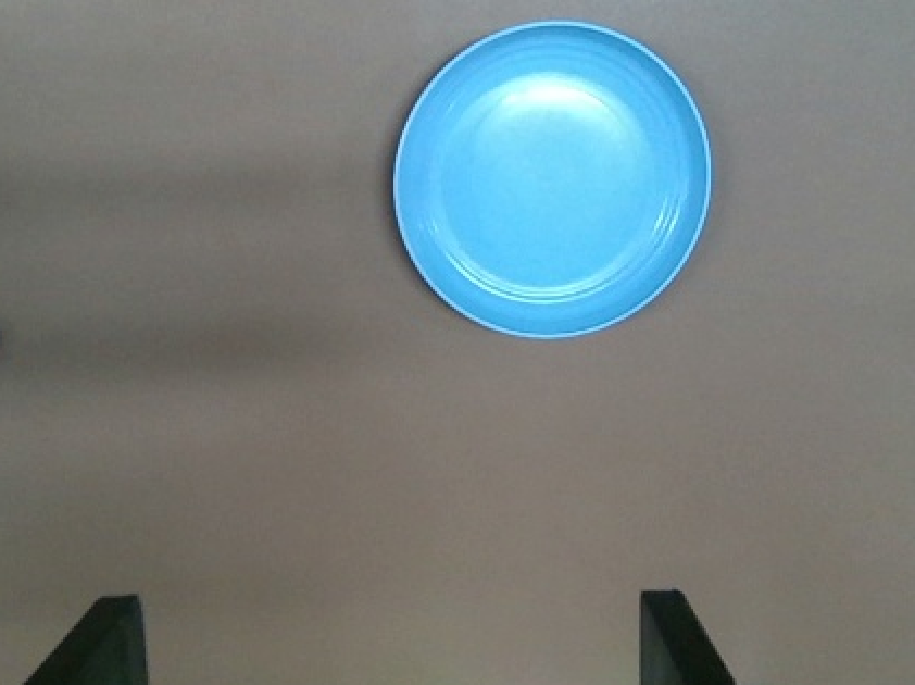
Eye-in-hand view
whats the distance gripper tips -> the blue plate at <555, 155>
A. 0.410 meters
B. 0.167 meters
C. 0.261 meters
A
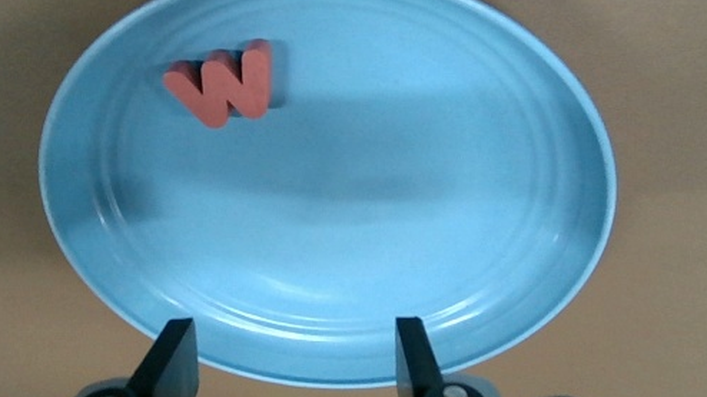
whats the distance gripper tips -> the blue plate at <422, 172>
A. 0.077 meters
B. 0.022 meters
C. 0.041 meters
A
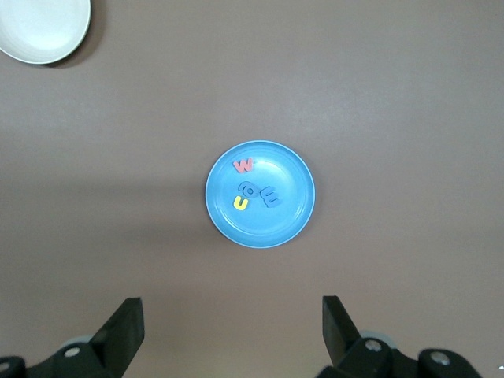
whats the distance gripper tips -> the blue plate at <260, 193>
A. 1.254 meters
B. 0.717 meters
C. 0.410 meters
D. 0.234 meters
C
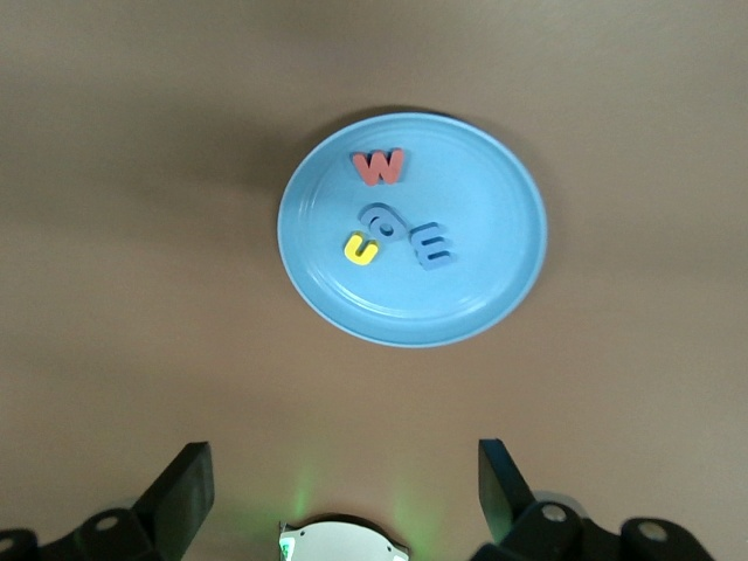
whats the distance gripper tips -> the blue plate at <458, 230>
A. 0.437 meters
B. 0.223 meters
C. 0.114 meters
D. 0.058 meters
B
